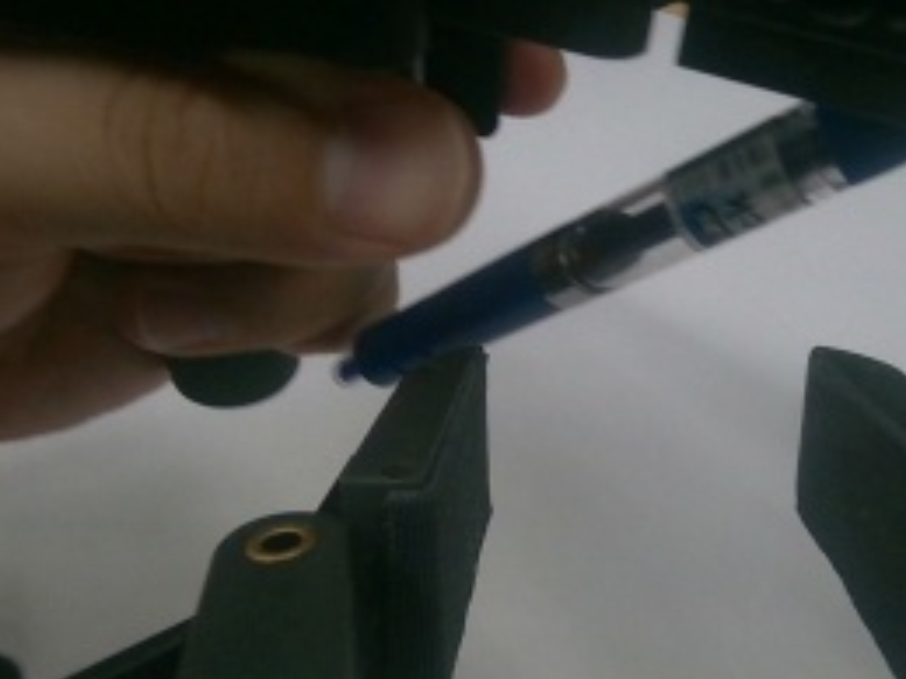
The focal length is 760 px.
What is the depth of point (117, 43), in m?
0.060
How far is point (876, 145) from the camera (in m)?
0.081
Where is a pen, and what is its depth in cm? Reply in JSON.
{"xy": [816, 148], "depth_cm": 8.6}
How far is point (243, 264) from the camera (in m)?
0.094
